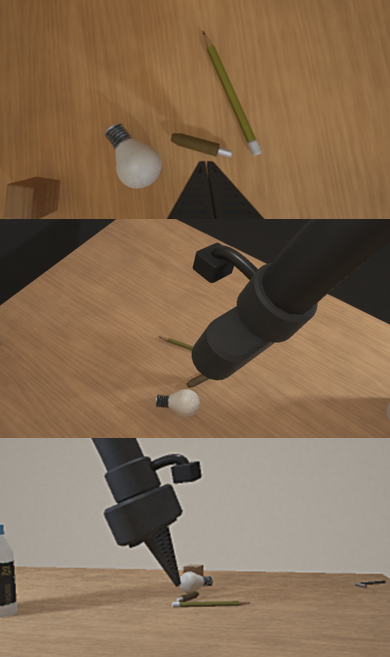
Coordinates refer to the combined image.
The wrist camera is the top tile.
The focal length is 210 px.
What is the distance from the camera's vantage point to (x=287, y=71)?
16.3 cm

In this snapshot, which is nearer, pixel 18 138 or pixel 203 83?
pixel 203 83

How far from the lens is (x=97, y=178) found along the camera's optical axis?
190mm

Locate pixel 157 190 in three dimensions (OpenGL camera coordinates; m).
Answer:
(-0.033, -0.070, -0.177)

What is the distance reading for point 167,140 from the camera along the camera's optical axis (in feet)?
0.587

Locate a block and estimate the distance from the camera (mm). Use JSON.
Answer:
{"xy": [31, 199], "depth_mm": 170}

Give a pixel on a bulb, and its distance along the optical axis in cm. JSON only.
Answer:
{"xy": [133, 158], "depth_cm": 14.9}

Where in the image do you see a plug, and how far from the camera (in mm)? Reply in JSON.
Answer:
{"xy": [199, 145], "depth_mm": 162}

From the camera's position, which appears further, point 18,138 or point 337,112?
point 18,138

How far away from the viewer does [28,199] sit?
0.556 feet

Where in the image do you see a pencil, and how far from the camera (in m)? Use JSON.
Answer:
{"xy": [232, 98], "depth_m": 0.163}

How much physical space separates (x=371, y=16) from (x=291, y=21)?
0.053 metres

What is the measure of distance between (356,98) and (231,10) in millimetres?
116

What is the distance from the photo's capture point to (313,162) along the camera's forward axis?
0.508 ft

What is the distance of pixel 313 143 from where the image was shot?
156 mm

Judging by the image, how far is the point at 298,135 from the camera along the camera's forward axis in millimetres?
158

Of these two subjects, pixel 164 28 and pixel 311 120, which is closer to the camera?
pixel 311 120

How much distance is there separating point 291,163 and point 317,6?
0.398ft

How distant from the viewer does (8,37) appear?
8.85 inches

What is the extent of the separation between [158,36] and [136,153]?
0.105 metres

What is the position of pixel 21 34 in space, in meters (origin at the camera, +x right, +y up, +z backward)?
(-0.190, 0.082, -0.221)
